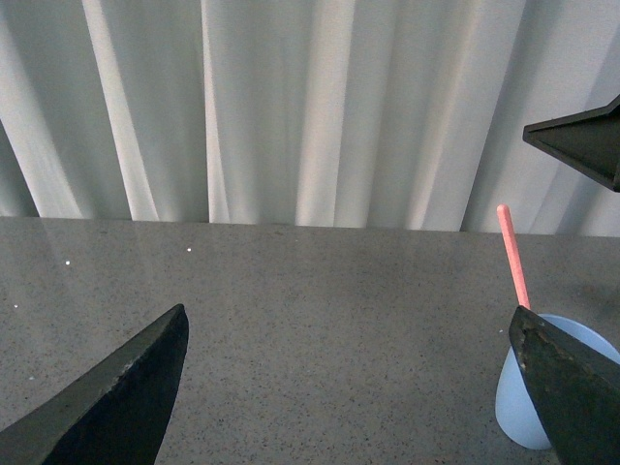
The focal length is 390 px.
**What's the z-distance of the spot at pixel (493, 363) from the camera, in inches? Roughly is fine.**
approximately 17 inches

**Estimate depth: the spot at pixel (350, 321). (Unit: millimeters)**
approximately 474 millimeters

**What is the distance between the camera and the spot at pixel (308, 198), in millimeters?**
approximately 635 millimeters

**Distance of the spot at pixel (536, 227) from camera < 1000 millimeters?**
yes

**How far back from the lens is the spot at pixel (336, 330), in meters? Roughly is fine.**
approximately 0.46 meters

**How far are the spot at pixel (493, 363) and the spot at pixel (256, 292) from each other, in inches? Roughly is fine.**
approximately 12 inches

